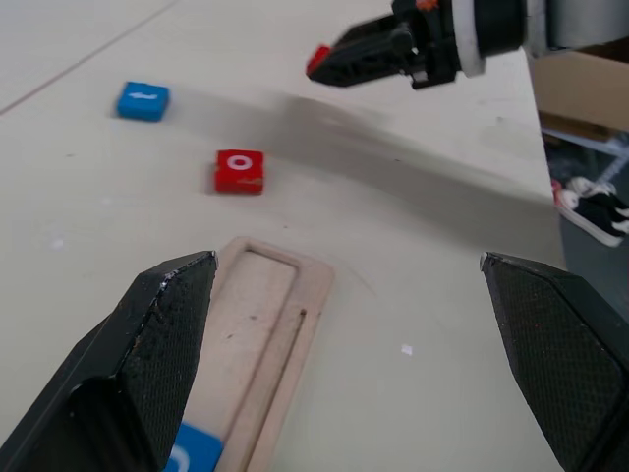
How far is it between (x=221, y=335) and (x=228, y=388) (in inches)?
1.02

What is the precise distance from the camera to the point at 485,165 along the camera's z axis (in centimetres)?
30.4

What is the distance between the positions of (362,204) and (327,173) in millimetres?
35

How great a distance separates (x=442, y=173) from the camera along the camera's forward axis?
11.41 inches

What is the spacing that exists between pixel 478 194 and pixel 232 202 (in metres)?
0.174

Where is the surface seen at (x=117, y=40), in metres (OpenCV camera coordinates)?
(-0.175, -0.174, 0.340)

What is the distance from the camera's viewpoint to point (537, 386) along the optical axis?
7.8cm

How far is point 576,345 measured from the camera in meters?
0.067

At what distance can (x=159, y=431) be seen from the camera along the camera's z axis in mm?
68

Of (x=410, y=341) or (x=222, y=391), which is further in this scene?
(x=410, y=341)

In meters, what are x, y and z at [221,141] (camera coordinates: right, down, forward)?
(-0.067, -0.069, 0.278)

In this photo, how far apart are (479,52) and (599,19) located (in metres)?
0.056

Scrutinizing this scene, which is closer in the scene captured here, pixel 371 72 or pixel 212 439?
pixel 212 439

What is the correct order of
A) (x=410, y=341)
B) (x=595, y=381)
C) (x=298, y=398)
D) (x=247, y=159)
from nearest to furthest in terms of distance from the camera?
(x=595, y=381) < (x=298, y=398) < (x=410, y=341) < (x=247, y=159)

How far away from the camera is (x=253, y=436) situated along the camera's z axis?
0.508 ft

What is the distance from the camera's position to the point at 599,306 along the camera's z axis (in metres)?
0.068

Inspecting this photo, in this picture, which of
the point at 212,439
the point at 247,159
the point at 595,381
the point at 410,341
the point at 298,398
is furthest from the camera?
the point at 247,159

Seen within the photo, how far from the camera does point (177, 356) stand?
76mm

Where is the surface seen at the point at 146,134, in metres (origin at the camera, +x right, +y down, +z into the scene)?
(-0.117, -0.072, 0.269)

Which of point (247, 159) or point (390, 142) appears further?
point (390, 142)

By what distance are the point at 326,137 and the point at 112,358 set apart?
0.260 meters

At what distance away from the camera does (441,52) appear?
0.750ft

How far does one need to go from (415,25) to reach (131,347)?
0.238 metres
